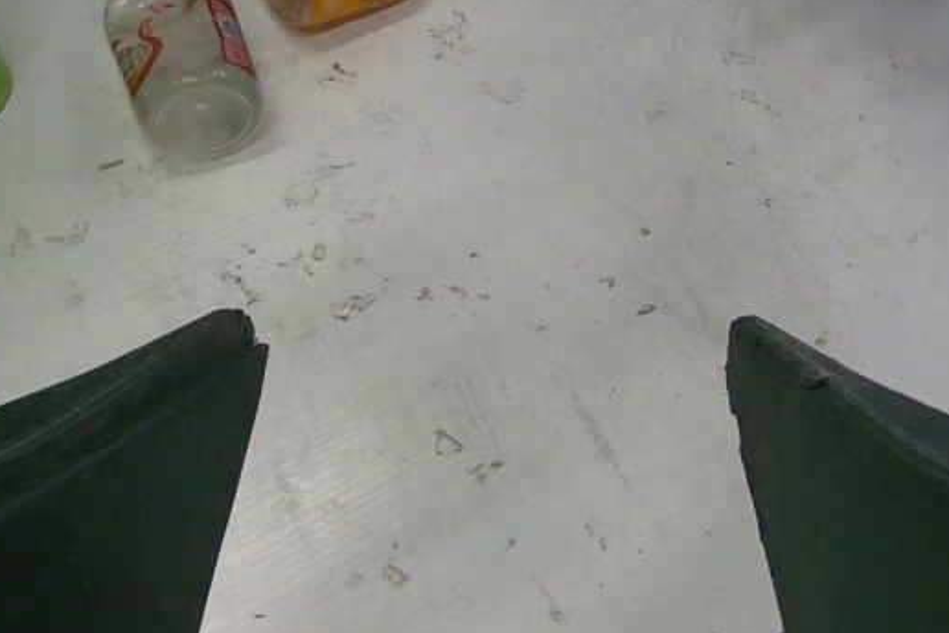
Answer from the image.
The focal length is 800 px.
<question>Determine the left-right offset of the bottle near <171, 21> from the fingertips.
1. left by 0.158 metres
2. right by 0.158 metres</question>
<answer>1. left by 0.158 metres</answer>
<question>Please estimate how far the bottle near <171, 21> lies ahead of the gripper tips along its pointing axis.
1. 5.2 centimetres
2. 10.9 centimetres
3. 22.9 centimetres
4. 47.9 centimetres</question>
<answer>3. 22.9 centimetres</answer>
